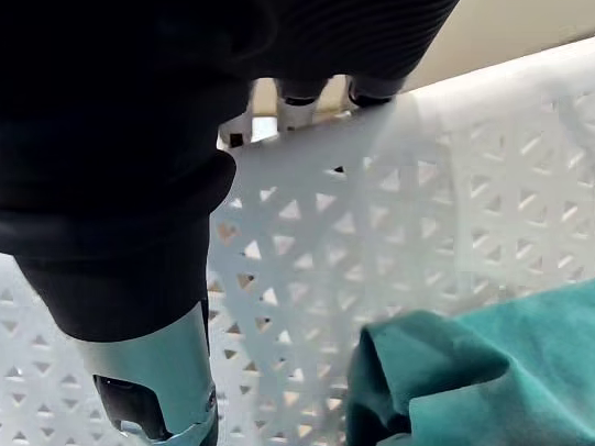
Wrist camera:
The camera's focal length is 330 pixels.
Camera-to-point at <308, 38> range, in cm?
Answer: About 6.4 cm
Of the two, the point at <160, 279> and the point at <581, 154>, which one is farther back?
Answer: The point at <581, 154>
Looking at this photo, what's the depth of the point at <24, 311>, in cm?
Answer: About 11.1 cm
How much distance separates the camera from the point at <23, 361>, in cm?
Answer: About 11.8 cm
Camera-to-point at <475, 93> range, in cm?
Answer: About 11.5 cm
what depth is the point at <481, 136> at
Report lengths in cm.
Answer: About 11.8 cm
